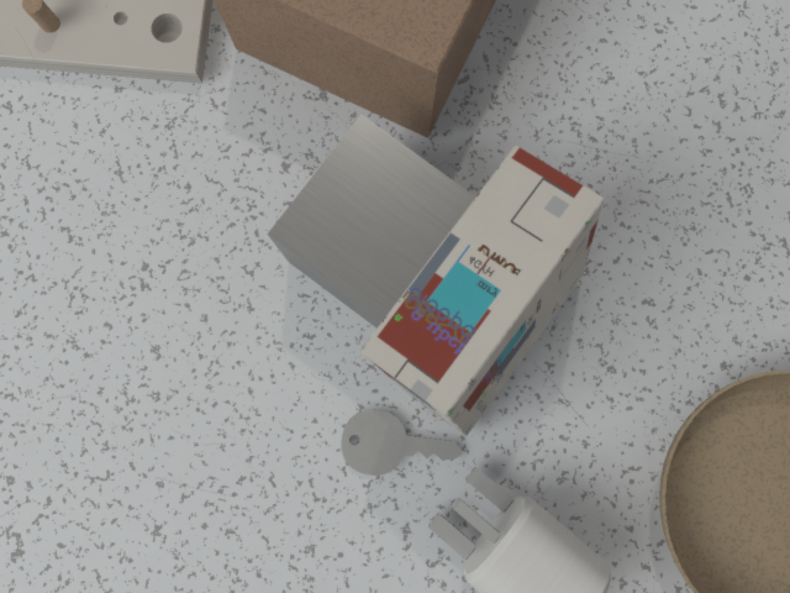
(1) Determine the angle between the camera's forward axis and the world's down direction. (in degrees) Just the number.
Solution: 8
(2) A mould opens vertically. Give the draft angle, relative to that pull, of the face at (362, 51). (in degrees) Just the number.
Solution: 0
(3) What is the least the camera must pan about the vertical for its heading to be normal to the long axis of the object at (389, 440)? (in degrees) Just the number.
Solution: 16
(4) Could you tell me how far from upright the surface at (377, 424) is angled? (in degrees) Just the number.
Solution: 90
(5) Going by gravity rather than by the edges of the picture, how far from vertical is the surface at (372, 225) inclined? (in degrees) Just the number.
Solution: 90
